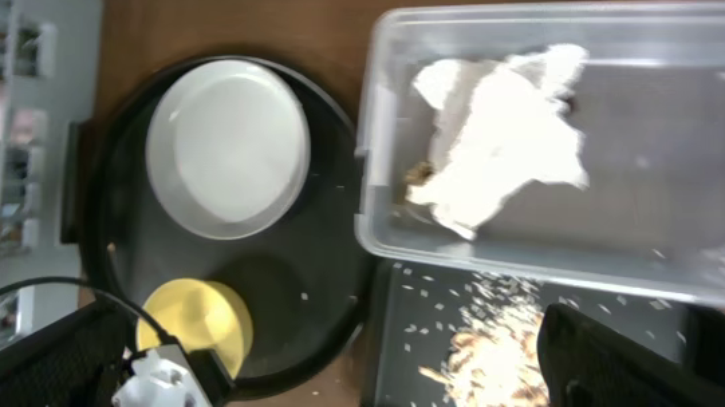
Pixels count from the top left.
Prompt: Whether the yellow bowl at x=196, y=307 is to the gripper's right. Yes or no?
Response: no

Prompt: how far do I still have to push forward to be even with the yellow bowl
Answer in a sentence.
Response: The yellow bowl lies ahead of the gripper tips, along the gripper axis, by 11.3 in.

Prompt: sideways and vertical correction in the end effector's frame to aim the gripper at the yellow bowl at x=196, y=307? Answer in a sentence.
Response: In gripper coordinates, pointing the fingers straight at the yellow bowl at x=196, y=307 calls for a shift of 5.7 in to the left and 10.3 in down.

